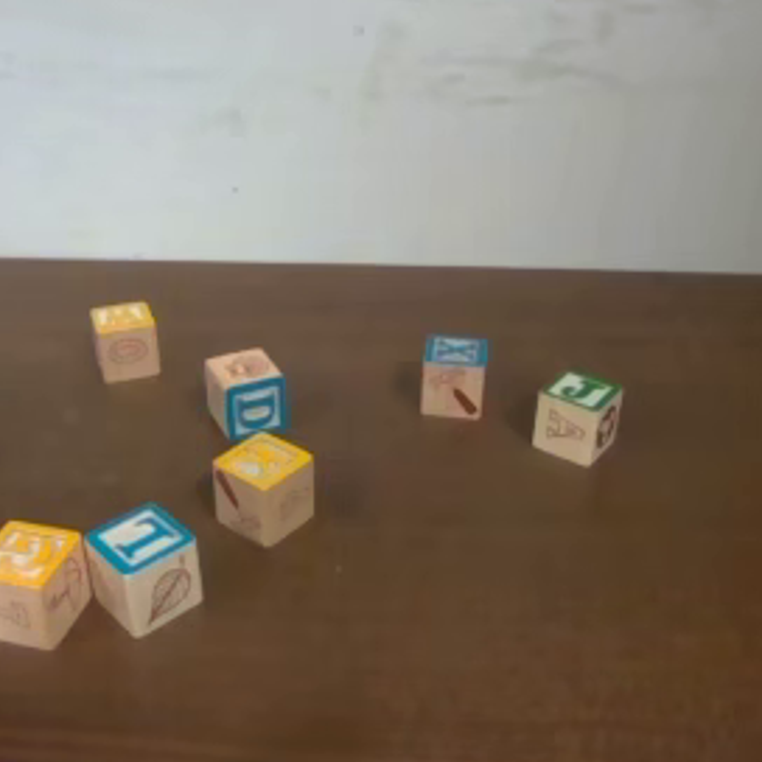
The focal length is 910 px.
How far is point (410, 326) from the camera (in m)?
0.563
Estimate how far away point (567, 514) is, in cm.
40.3
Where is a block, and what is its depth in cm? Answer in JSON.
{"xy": [29, 567], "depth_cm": 32.0}
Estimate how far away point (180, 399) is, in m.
0.481
